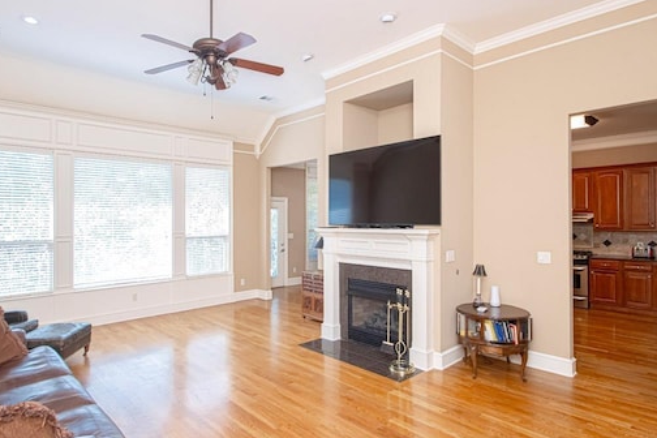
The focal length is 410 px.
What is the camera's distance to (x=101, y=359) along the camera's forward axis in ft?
14.6

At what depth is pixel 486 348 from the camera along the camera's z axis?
4.13 metres

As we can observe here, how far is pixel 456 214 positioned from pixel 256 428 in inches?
116

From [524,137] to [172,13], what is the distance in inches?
149

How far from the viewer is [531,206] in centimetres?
438

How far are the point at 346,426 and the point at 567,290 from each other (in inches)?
103

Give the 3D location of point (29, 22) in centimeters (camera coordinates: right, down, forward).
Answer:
(-304, -199, 391)

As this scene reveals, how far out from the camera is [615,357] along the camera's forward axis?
4744 millimetres

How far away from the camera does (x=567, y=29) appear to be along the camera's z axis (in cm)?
414

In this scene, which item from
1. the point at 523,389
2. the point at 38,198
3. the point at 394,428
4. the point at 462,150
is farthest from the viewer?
the point at 38,198

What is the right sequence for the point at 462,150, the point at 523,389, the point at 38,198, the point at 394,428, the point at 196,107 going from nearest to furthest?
the point at 394,428 < the point at 523,389 < the point at 462,150 < the point at 38,198 < the point at 196,107

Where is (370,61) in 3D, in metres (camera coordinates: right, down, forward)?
(0.50, -1.89, 4.90)

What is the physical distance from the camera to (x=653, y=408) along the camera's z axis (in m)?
3.48

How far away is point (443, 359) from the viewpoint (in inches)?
171

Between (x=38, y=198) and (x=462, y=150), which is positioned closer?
(x=462, y=150)

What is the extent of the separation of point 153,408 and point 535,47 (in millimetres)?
5042

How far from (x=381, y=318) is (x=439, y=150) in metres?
2.09

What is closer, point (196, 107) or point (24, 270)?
point (24, 270)

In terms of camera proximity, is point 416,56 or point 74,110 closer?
point 416,56

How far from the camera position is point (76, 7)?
366 centimetres

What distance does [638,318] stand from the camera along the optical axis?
261 inches

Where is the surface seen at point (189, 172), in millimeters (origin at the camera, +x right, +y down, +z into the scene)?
(-2472, -822, 7038)

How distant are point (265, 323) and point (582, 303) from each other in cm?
568
